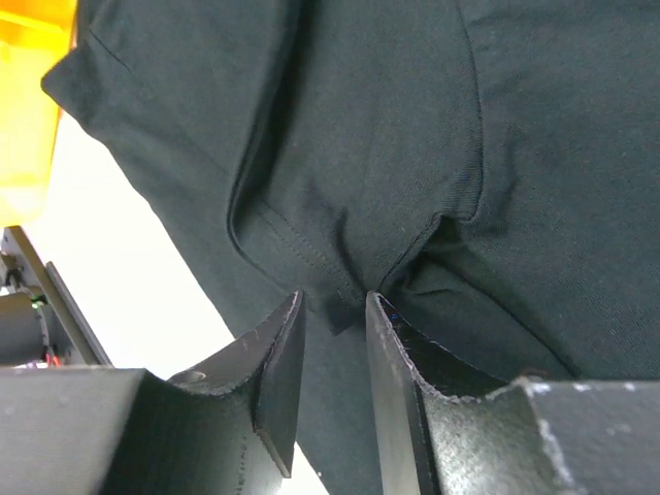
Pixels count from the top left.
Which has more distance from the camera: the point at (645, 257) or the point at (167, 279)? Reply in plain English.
I'd go with the point at (167, 279).
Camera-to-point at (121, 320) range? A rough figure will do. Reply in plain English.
About 0.30 m.
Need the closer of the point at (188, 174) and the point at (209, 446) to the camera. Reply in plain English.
Going with the point at (209, 446).
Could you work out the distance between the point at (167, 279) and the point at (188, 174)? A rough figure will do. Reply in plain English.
Best guess: 0.08 m.
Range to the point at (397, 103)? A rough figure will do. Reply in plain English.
Approximately 0.14 m.
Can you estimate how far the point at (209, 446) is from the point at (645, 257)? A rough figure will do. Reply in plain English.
Around 0.12 m, point to point.
